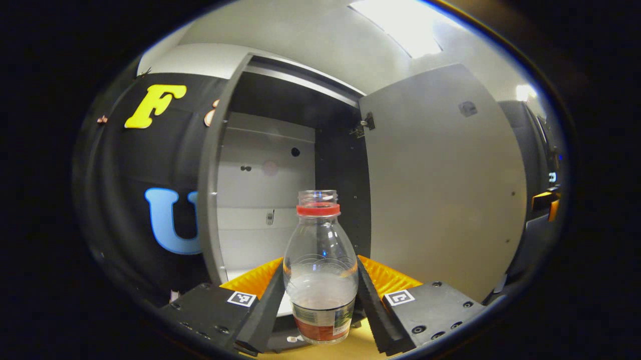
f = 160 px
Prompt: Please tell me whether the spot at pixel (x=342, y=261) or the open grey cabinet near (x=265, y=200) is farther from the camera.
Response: open grey cabinet near (x=265, y=200)

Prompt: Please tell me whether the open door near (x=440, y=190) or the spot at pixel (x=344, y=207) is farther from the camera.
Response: spot at pixel (x=344, y=207)

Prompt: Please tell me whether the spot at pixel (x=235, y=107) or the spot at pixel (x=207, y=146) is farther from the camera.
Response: spot at pixel (x=235, y=107)

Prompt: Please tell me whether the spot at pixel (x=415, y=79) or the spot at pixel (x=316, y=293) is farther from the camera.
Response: spot at pixel (x=415, y=79)

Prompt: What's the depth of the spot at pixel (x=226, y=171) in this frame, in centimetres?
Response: 43.5

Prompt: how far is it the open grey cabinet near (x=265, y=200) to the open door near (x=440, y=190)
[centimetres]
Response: 47.7

